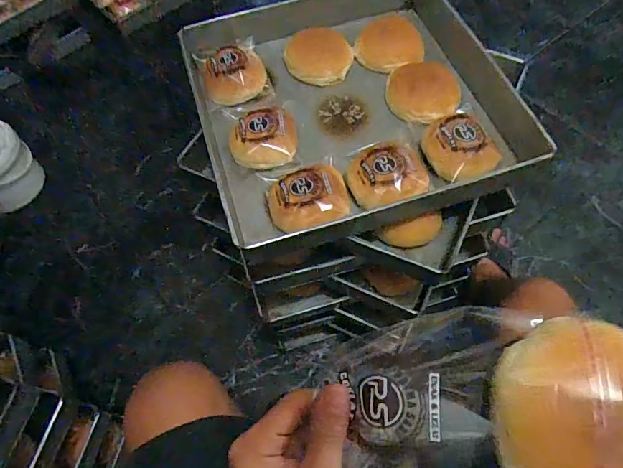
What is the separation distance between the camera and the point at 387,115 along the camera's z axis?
619 mm

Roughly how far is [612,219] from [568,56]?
55.9 centimetres

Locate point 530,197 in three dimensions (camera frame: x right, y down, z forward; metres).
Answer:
(0.534, -0.090, 1.021)

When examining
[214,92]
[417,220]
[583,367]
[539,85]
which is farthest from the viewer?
[539,85]

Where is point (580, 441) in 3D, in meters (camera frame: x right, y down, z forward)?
(0.135, 0.105, 0.210)

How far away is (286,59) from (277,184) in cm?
25.2

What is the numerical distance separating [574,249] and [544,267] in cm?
11.0

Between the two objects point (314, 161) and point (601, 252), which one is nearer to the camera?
point (314, 161)

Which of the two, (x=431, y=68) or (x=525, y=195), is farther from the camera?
(x=525, y=195)

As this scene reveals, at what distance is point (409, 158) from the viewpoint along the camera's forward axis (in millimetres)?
537

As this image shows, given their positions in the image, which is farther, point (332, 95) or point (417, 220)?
point (332, 95)

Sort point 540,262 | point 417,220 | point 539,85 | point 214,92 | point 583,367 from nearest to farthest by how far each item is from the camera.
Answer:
point 583,367, point 417,220, point 214,92, point 540,262, point 539,85

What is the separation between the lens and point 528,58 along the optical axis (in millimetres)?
1324

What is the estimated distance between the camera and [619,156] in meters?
1.096

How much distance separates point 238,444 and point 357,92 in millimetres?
532

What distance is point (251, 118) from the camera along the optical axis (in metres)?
0.579

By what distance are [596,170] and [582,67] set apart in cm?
35.2

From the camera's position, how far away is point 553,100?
4.119 feet

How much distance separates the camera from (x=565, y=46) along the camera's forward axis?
1.284 metres

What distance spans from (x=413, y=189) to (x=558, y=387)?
12.87 inches

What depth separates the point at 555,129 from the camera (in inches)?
47.91

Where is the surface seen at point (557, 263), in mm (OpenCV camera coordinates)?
(603, 73, 1025)

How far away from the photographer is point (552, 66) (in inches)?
50.65
